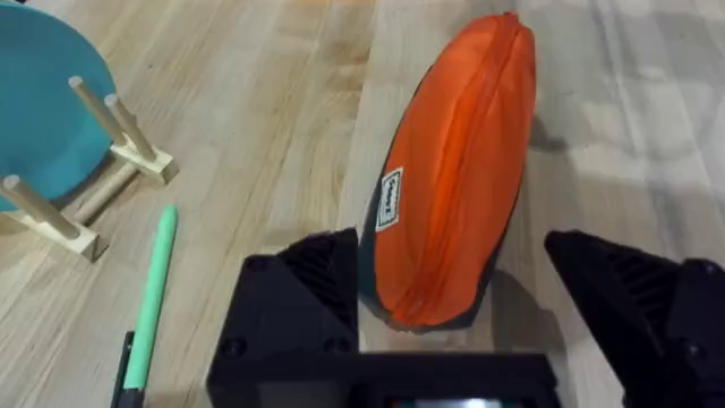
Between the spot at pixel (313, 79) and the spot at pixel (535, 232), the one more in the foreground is the spot at pixel (535, 232).
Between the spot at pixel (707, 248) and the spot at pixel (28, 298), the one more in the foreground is the spot at pixel (28, 298).
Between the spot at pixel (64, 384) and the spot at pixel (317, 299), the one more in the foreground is the spot at pixel (317, 299).
